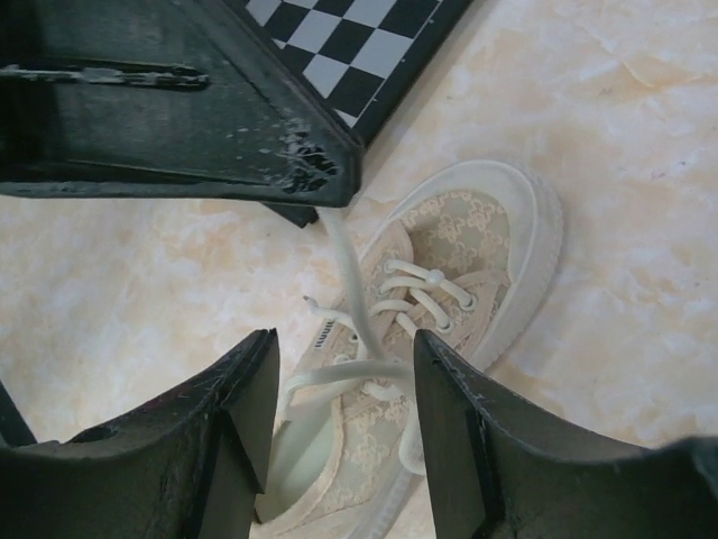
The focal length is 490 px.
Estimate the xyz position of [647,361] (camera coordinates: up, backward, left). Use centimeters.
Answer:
(-4.7, -24.7, -14.8)

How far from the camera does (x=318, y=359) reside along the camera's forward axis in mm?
240

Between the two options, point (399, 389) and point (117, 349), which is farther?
point (117, 349)

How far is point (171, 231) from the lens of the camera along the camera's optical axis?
40.6 centimetres

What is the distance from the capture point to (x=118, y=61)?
0.10m

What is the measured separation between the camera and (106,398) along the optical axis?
1.227 feet

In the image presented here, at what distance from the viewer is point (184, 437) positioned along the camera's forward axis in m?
0.07

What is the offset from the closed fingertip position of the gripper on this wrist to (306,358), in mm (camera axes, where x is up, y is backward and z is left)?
(-24, -100, 22)

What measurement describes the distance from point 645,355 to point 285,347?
0.21m

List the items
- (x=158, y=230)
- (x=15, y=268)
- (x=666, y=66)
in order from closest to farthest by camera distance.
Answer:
(x=666, y=66) < (x=158, y=230) < (x=15, y=268)

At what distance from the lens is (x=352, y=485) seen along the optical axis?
0.22 metres

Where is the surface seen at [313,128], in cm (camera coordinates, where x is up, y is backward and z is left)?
(2.7, -9.5, 0.9)

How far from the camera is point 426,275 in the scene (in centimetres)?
24.6

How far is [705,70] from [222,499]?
1.121 feet

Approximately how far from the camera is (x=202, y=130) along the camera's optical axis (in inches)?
3.89

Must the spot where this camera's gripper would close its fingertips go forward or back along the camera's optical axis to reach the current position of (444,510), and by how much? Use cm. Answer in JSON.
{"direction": "back", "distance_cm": 5.1}

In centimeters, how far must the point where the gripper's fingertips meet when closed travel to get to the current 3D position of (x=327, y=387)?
8.6

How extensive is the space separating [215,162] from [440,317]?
0.526 feet

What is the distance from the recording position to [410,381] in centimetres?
23.0

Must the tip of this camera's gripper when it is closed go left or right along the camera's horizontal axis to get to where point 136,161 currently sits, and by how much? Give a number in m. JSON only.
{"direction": "left", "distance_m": 0.043}

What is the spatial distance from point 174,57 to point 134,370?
1.096 ft

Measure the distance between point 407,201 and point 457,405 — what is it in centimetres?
19.8

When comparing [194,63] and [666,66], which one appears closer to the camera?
[194,63]

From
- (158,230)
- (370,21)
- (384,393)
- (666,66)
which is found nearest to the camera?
(384,393)

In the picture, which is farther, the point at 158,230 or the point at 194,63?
the point at 158,230

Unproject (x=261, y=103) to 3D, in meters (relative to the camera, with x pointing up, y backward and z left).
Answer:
(0.032, -0.094, 0.019)

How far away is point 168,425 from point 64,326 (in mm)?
412
